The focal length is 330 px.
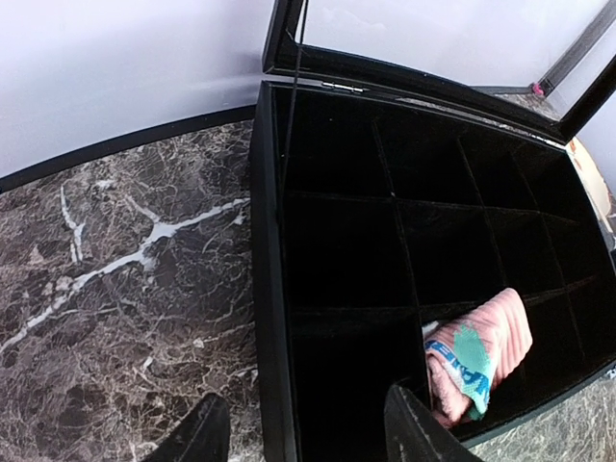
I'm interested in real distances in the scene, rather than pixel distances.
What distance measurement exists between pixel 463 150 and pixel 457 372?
20.1 cm

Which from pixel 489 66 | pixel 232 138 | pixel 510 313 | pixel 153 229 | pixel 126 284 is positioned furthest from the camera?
pixel 489 66

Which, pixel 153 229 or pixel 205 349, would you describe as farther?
pixel 153 229

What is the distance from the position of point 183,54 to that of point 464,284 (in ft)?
0.926

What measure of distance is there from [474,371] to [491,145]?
0.703 ft

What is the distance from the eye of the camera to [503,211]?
242 mm

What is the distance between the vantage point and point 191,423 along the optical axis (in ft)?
0.222

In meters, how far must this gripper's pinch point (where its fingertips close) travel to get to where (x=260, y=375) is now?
0.110

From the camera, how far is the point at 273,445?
146 millimetres

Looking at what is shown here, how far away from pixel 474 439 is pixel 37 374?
0.271 meters

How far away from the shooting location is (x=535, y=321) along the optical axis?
0.238m

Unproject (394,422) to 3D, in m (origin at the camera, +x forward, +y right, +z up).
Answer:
(0.078, 0.026, -0.052)

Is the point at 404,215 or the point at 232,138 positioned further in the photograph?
the point at 232,138

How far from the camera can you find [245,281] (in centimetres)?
22.6

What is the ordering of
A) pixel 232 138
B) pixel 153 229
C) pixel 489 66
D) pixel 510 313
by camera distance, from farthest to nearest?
pixel 489 66 > pixel 232 138 > pixel 153 229 > pixel 510 313

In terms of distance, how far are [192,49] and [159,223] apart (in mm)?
139

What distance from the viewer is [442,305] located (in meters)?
0.182

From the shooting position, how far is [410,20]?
0.888 ft

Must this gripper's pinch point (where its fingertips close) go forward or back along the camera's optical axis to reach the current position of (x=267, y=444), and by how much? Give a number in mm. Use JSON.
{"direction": "forward", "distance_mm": 79}

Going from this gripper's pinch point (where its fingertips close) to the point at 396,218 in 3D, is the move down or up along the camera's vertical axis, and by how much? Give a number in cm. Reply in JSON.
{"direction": "up", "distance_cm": 6.1}

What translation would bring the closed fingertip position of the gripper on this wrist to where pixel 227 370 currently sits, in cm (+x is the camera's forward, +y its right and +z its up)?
(10.7, -4.9, -3.7)

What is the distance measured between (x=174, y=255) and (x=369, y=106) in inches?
7.03

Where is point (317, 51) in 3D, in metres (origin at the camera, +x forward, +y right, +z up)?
(0.214, 0.012, 0.130)

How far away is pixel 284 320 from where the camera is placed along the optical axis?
0.470 feet

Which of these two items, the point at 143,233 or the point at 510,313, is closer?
the point at 510,313

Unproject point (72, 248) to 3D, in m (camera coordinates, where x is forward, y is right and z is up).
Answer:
(0.204, -0.167, -0.012)

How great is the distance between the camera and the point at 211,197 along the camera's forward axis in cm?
24.9
